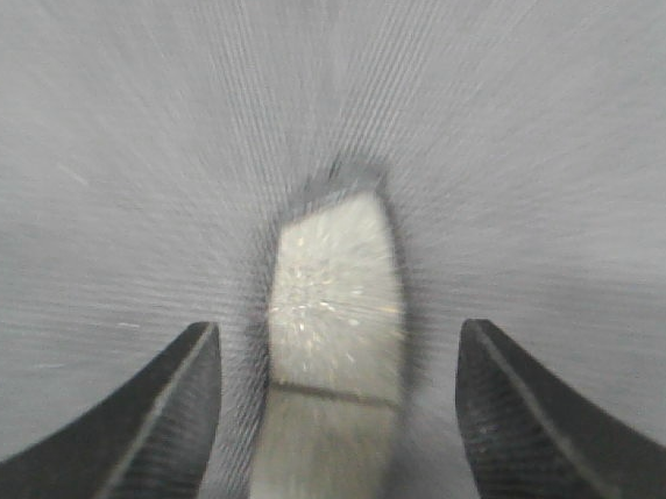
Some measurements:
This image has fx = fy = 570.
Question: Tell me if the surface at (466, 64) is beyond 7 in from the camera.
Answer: nope

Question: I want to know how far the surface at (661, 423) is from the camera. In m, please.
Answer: 0.153

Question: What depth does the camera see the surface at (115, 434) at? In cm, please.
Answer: 7.7

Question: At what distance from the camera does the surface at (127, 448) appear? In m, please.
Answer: 0.074

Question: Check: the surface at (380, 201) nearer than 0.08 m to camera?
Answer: nope

